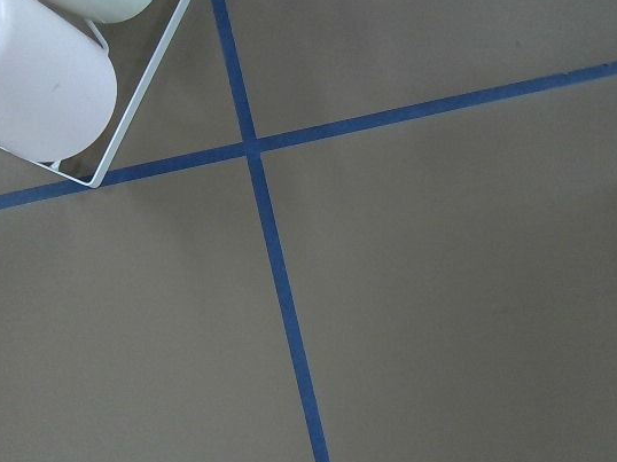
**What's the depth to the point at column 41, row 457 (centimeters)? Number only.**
35.6

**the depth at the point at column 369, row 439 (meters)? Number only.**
0.370

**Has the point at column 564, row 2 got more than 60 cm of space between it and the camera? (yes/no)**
No.

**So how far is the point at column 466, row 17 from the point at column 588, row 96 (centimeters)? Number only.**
10.6

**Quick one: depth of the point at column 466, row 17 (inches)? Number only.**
15.3

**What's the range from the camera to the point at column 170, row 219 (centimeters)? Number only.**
36.9

